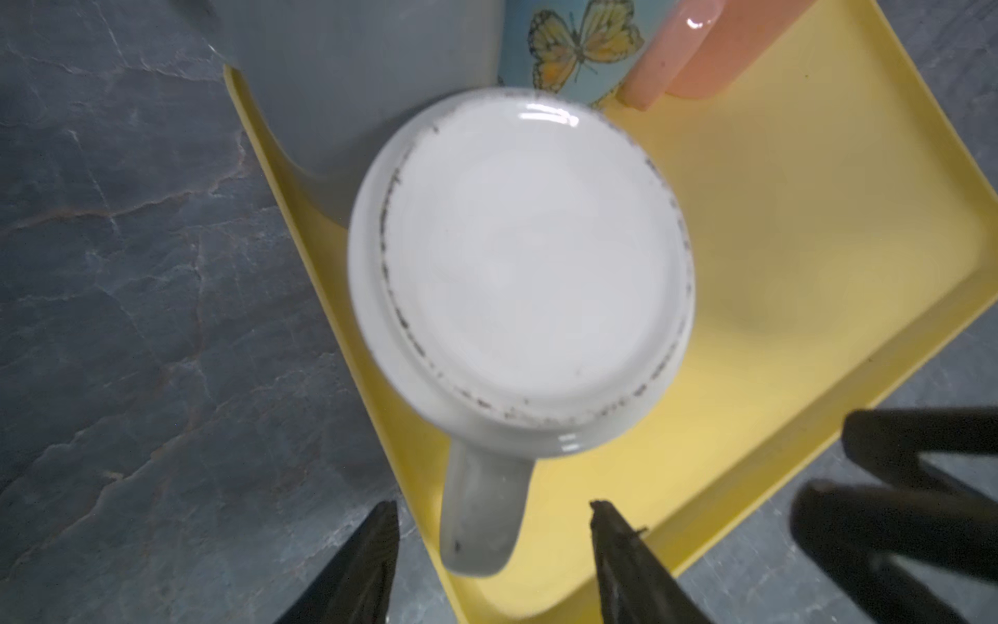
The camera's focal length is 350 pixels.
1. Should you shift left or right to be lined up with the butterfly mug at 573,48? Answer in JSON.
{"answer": "right"}
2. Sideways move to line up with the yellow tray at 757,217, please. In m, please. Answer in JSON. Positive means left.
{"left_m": -0.148}
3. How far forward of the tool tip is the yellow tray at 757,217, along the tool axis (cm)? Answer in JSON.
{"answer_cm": 13.2}
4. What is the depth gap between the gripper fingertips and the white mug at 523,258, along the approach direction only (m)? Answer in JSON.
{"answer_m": 0.010}
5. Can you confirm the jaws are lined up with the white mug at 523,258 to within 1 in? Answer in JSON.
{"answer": false}
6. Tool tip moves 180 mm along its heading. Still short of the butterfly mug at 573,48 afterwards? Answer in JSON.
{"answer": false}
